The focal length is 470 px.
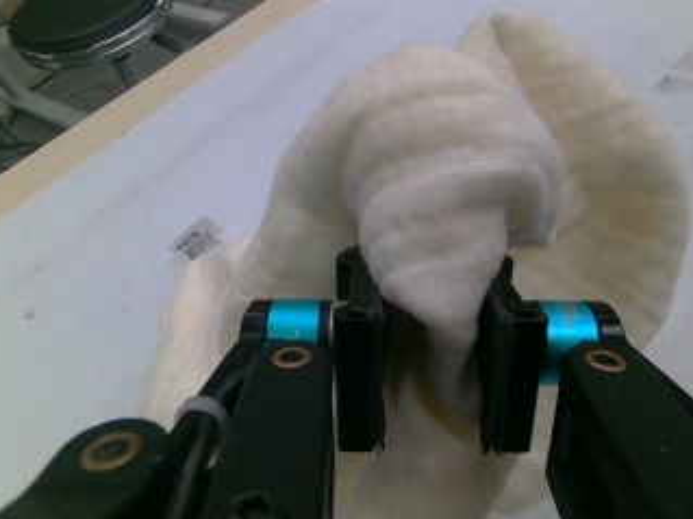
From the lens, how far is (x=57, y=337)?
26.1cm

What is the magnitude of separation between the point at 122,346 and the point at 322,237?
0.579ft

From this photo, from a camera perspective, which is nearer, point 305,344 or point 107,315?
point 305,344

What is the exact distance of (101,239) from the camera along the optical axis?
0.30 m

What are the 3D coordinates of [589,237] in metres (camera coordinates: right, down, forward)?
(0.061, -0.005, 0.114)

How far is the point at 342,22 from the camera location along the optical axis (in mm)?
392

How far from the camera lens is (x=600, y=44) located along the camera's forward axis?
31.8 cm

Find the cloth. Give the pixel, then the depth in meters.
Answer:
(457, 218), 0.087 meters

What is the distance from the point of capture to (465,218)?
8.7 centimetres

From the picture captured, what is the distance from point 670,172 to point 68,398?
0.26 m

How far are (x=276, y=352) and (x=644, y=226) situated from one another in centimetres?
9.1

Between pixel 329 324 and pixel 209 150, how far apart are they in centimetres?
27.6

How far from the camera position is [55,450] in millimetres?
224

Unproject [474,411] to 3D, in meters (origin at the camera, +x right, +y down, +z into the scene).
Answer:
(0.025, 0.030, 0.090)

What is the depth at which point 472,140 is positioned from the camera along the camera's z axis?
0.09 metres

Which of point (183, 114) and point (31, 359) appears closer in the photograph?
point (31, 359)

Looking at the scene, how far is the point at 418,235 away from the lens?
0.284ft

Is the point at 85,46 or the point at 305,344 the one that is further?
the point at 85,46
